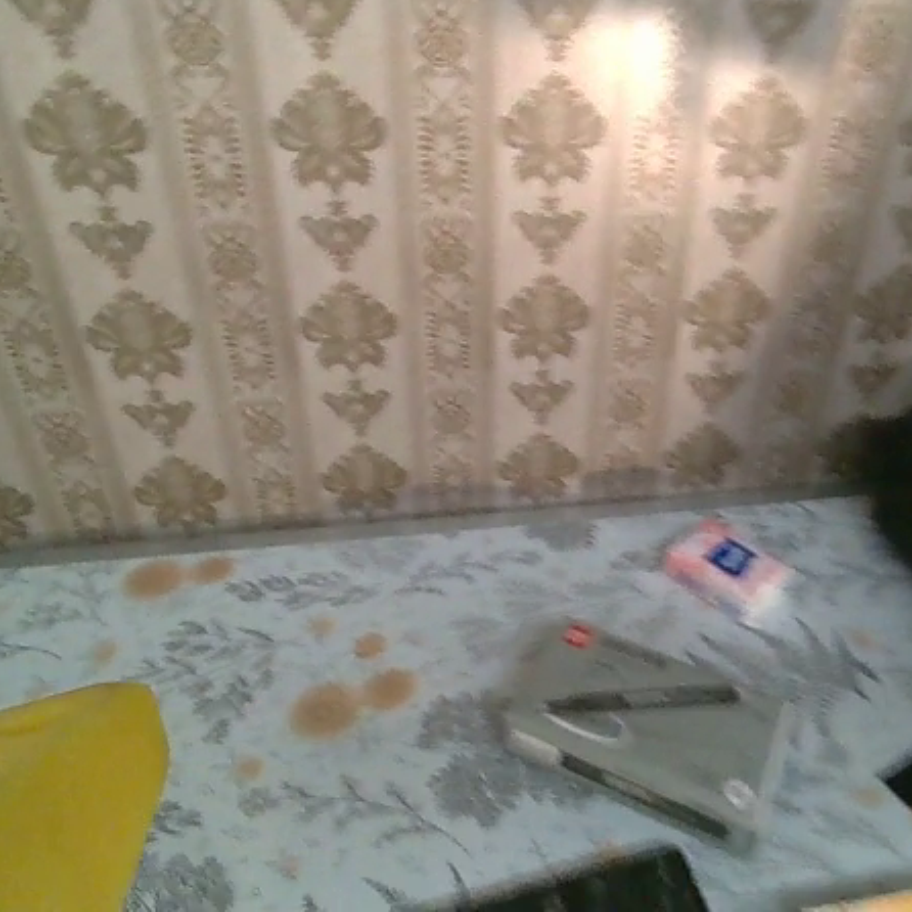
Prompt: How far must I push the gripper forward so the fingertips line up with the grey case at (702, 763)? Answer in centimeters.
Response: It's 23.5 centimeters.

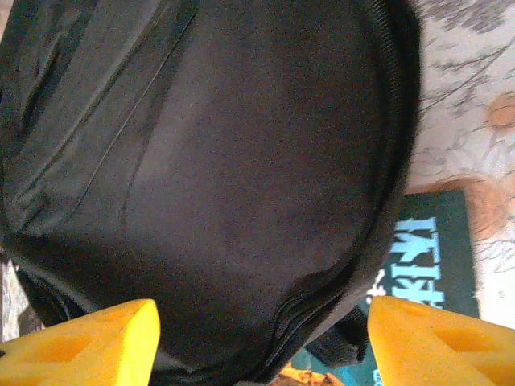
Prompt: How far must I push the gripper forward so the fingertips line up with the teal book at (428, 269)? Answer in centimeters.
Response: It's 6.9 centimeters.

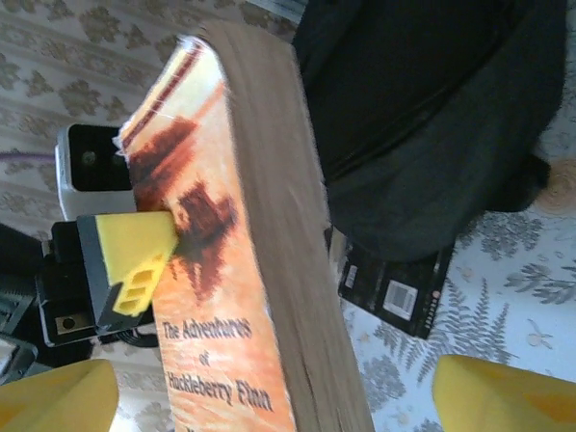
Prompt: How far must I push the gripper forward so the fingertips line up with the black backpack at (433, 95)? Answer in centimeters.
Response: It's 20.3 centimeters.

